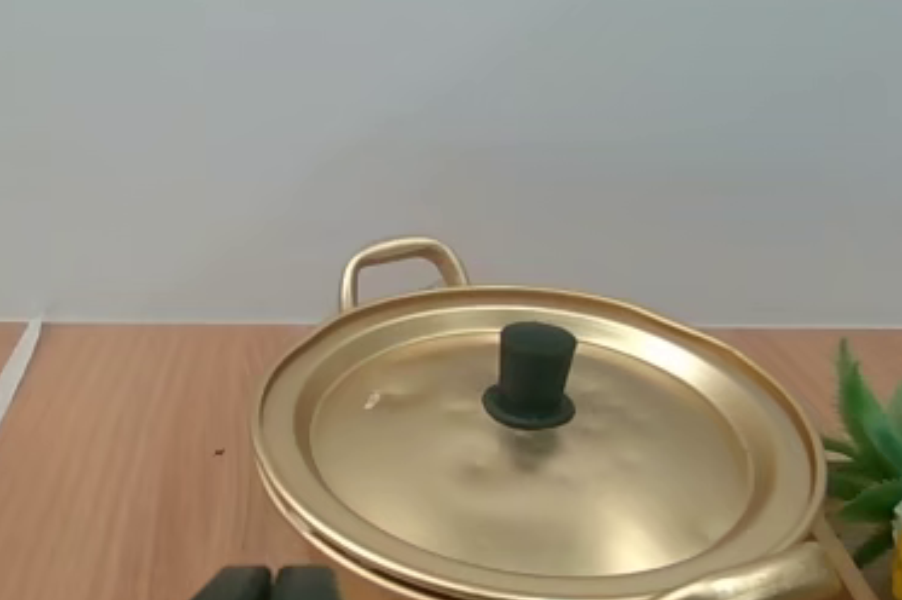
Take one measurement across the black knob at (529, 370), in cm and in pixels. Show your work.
Real span ≈ 3.2 cm
Edges: (527, 429), (531, 323)
Span in the image = √((531 - 527)² + (429 - 323)²) = 106 px
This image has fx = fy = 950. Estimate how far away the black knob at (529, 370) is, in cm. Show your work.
Distance from the camera = focal length × real span / span in the image = 950 × 3.2 / 106 = 28.7 cm
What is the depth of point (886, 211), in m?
0.478
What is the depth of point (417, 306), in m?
0.354
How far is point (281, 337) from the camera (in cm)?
48.7
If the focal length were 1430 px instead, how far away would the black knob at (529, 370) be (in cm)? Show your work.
Distance from the camera = focal length × real span / span in the image = 1430 × 3.2 / 106 = 43.2 cm
